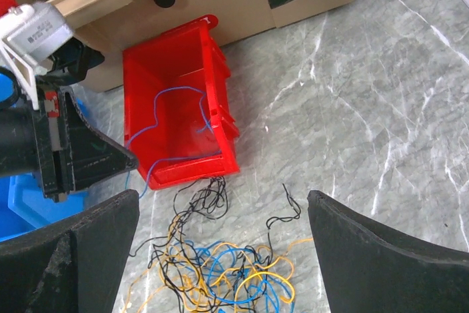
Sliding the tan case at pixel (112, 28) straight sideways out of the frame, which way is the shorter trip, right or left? Left
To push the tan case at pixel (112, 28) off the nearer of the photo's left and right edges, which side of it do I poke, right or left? Right
